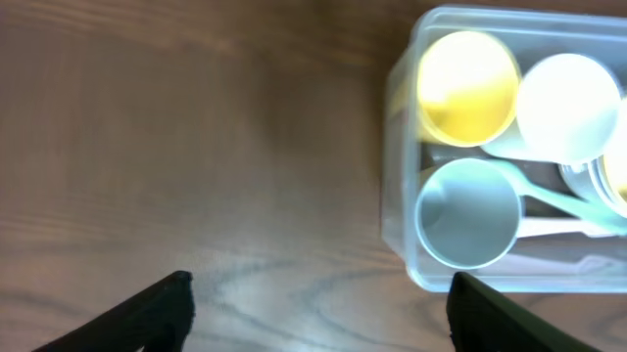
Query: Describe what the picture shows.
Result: A gripper's dark fingers are above a brown wooden surface, with a clear bin of yellow, white and pale blue-grey round items and utensil-like handles on the right.
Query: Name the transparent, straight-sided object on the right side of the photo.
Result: A clear plastic bin
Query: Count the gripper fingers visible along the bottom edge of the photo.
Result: Two
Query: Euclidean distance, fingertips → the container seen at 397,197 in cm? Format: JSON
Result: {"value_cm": 14.4}
